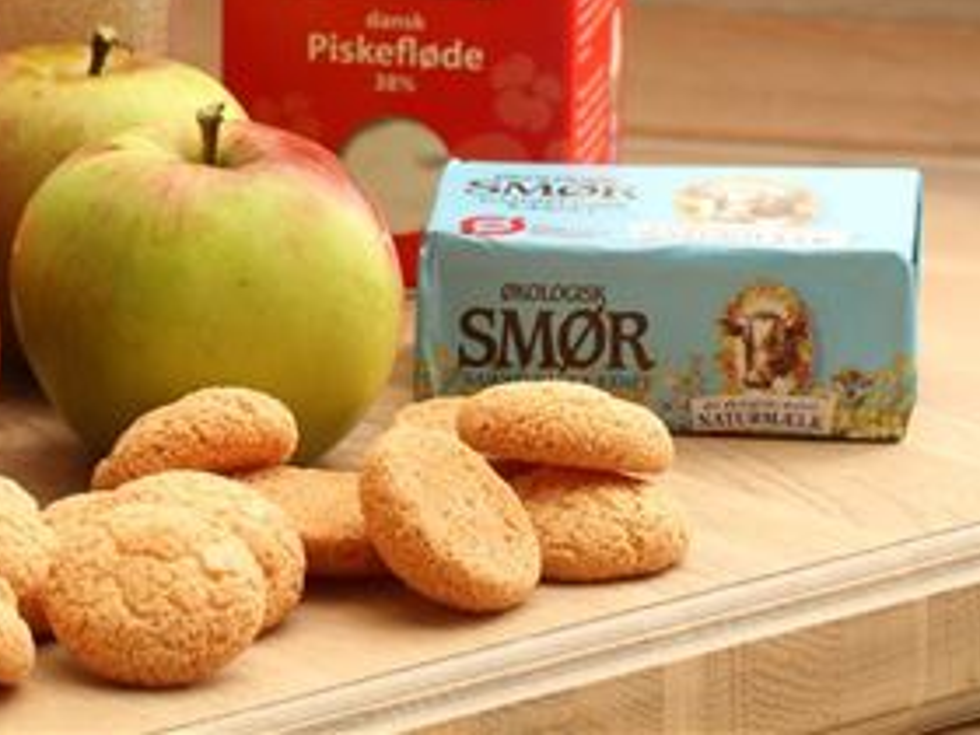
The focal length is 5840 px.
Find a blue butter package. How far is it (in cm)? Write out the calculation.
Location: (680, 292)
Opposite edges: (421, 271), (915, 309)
Size in pixels = sqrt((915 - 421)**2 + (309 - 271)**2) = 495 px
Real size ~ 10.2 cm
Distance = focal length * real size / size in pixels = 5840 * 10.2 / 495 = 120.3 cm
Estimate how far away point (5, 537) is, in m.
1.103
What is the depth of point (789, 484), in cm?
118.9
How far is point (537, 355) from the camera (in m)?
1.206
